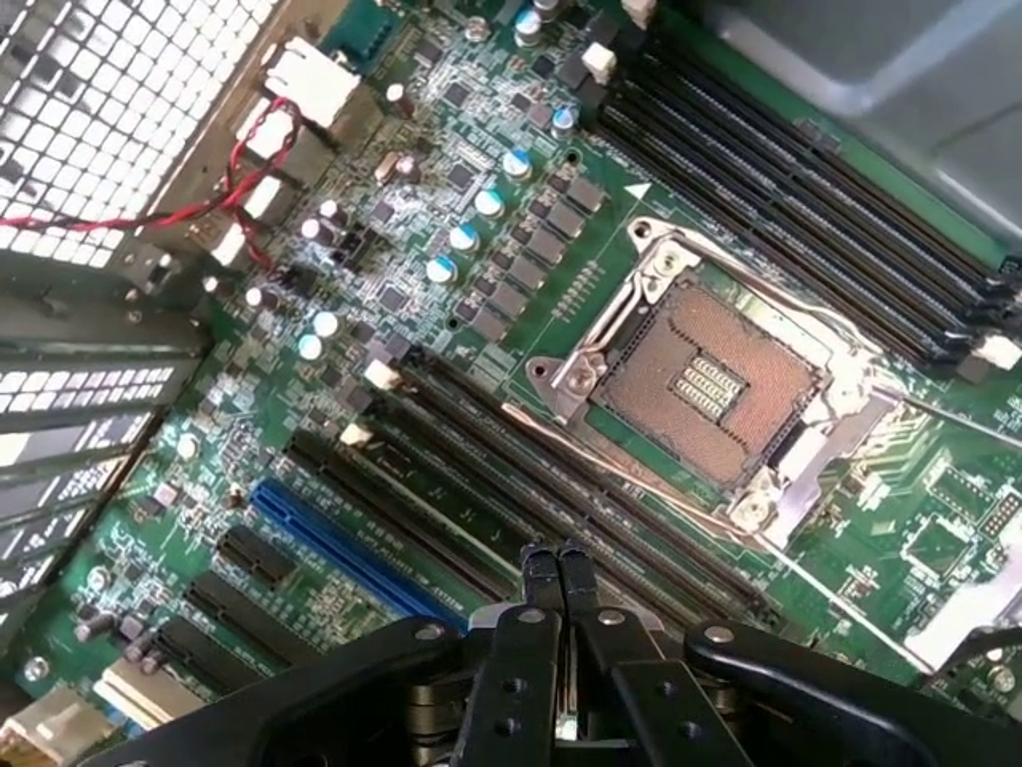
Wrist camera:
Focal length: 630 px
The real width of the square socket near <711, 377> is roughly 0.06 m.
